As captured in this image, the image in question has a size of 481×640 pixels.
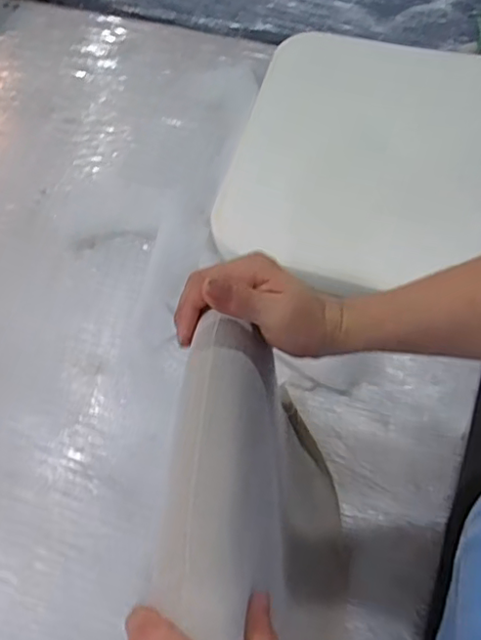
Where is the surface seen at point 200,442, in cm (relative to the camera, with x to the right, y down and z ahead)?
(-2.9, 8.6, 43.6)

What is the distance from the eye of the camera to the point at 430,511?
2.516 ft

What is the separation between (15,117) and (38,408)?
582mm

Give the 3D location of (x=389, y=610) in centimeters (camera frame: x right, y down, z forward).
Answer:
(17.1, 33.1, 72.2)

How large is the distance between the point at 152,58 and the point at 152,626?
1016 millimetres

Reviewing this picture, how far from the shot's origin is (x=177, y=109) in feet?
3.500

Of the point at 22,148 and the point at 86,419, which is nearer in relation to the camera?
the point at 86,419

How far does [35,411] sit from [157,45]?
0.734 meters

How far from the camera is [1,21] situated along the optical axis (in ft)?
3.998

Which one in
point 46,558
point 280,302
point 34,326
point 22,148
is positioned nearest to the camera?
point 280,302

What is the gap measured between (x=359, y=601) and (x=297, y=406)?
237 millimetres

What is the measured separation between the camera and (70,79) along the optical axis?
1.106 m

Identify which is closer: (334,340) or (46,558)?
(334,340)

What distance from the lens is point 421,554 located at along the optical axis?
74.9cm

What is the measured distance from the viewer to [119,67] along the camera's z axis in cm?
110.4

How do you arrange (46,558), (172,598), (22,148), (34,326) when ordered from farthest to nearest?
(22,148) > (34,326) > (46,558) > (172,598)

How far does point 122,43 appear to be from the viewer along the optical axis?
1130 millimetres

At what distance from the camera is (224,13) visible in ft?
3.699

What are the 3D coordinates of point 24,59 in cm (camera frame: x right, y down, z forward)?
(-43.0, -52.1, 113.8)

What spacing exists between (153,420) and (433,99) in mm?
687

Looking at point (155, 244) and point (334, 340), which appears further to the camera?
point (155, 244)

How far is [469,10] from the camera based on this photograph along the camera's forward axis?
104.9cm

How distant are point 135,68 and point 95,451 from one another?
714 millimetres
